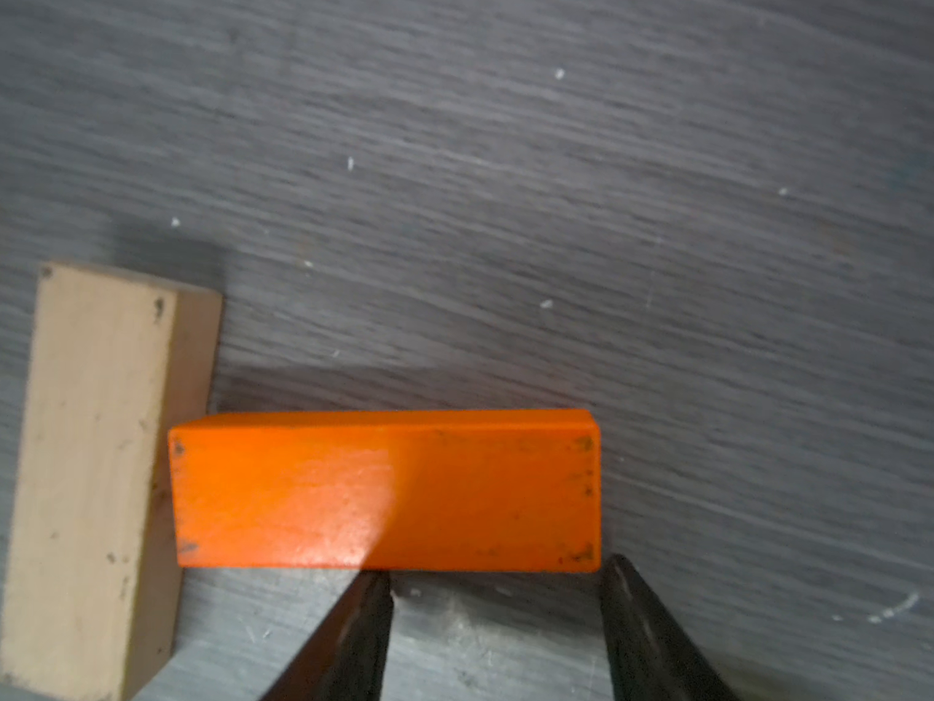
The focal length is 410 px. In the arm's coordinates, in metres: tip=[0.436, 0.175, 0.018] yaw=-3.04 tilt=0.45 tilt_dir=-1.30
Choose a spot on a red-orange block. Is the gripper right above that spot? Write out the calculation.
Red-orange block: at (450, 491)
Where the gripper would land: (510, 566)
Offset right in the image ~ -0.011 m
Offset up in the image ~ 0.023 m
Image right, in the arm's axes = (cos(yaw), sin(yaw)) = (cos(-3.04), sin(-3.04)) = (-0.995, -0.101)
Image up, in the arm's axes = (-sin(yaw), cos(yaw)) = (0.101, -0.995)
Move = offset right * image right + offset up * image up = -0.011 * (-0.995, -0.101) + 0.023 * (0.101, -0.995) = (0.013, -0.022) m
Goal = tip + move = (0.436, 0.175) + (0.013, -0.022) = (0.449, 0.153) m
Distance to move = sqrt(0.013**2 + (-0.022)**2) = 0.026 m
Lined up (within 0.02 m)? 0.026 >= 0.02, so no
